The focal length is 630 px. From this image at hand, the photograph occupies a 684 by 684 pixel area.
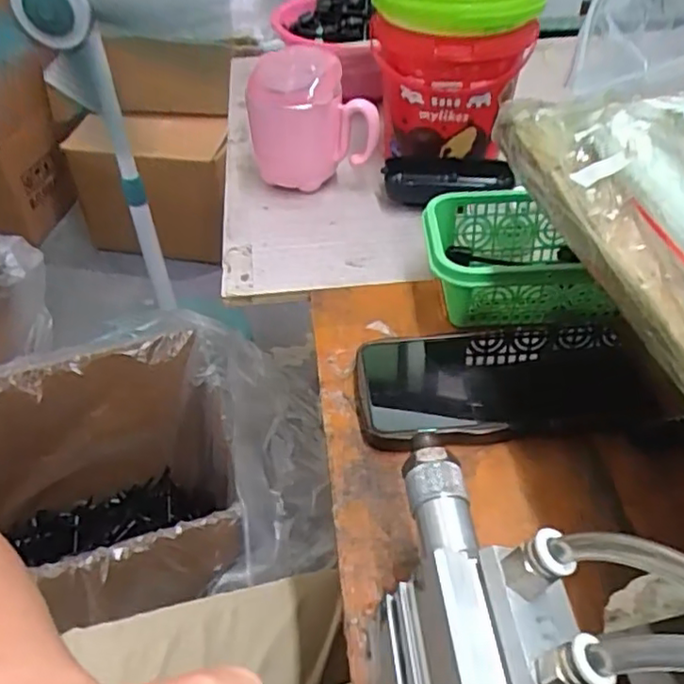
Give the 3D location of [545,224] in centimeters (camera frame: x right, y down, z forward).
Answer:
(14.3, -8.2, 44.3)

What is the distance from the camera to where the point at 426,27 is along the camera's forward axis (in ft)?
1.541

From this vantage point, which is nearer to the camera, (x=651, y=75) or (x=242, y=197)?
(x=651, y=75)

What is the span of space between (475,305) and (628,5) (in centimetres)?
31.0

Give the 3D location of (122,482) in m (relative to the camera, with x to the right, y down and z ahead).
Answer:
(-0.328, 0.210, 0.941)

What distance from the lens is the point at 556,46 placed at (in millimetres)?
767

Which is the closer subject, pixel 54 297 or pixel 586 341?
pixel 586 341

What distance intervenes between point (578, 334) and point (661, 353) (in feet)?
0.649

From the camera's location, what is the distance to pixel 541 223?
0.442 metres

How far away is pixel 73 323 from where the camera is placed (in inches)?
63.75

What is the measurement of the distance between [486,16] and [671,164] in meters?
0.240

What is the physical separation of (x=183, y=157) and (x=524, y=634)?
58.34 inches

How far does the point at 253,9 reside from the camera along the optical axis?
1.475m

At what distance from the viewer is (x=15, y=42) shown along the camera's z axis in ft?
4.367

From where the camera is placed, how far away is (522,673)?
0.178 m

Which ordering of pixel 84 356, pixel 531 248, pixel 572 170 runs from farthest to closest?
pixel 84 356
pixel 531 248
pixel 572 170

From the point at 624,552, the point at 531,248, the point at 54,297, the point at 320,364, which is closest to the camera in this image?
the point at 624,552

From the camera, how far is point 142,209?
46.94 inches

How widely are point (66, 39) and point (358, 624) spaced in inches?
36.09

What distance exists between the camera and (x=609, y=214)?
0.894ft

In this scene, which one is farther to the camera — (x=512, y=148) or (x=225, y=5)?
(x=225, y=5)

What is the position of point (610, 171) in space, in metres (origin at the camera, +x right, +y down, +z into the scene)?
(0.122, -0.078, 0.287)

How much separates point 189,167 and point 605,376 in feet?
4.243
